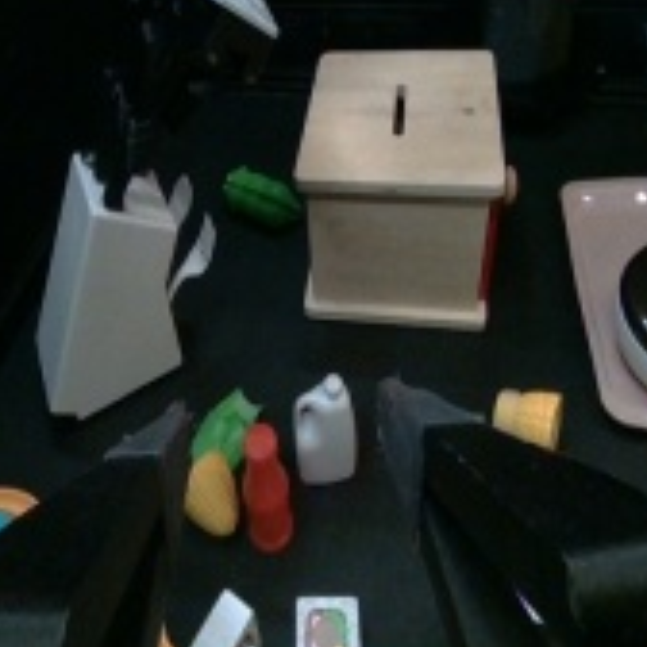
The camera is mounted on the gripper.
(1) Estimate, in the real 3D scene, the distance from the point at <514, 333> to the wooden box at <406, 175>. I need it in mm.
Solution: 138
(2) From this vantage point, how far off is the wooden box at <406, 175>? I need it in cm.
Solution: 45.0
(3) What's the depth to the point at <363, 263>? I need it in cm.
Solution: 49.6
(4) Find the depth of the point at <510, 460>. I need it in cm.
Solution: 10.3
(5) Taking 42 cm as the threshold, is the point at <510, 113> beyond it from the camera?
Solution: yep
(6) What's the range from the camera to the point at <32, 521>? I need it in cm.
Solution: 8.9
